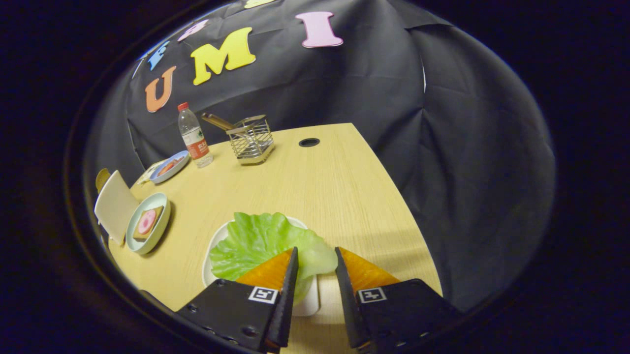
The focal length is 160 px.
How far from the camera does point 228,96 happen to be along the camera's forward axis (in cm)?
53.2

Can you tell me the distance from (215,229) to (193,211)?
0.102m

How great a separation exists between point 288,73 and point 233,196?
593mm

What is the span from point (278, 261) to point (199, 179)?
1.280 ft

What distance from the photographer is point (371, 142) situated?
2.303 ft

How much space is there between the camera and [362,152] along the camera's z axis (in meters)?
0.354

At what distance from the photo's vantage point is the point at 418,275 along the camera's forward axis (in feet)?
0.354

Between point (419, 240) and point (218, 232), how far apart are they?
262 millimetres

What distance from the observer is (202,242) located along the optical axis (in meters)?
0.169

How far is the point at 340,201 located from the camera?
228 millimetres

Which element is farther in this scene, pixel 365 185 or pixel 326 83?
pixel 326 83

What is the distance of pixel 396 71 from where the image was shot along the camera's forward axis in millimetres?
453

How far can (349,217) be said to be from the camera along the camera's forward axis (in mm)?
199

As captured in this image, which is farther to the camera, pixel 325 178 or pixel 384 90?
pixel 384 90

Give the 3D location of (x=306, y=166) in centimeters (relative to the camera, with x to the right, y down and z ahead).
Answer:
(-2.7, -3.1, 32.9)

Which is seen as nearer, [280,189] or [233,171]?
[280,189]

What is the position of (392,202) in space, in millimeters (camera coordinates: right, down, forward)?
(105, 39, 212)
